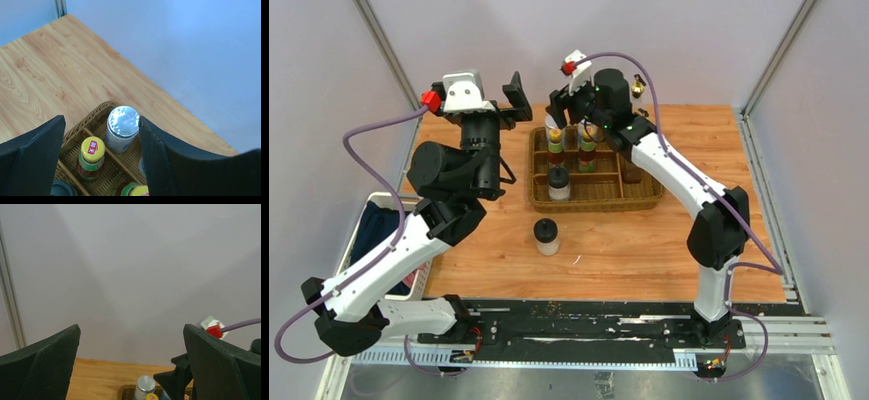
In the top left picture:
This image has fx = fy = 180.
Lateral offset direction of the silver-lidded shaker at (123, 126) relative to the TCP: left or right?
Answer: Right
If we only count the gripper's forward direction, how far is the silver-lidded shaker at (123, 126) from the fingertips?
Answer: 74 millimeters
